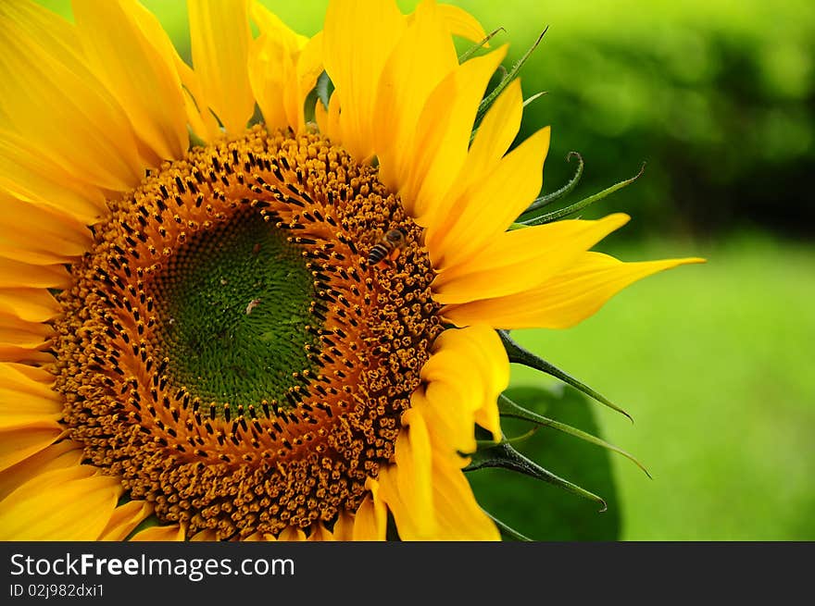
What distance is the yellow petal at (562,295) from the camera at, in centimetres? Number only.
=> 42.4
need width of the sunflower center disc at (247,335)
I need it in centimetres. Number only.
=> 11.5
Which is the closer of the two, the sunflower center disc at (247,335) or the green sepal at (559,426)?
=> green sepal
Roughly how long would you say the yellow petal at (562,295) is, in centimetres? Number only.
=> 7.3
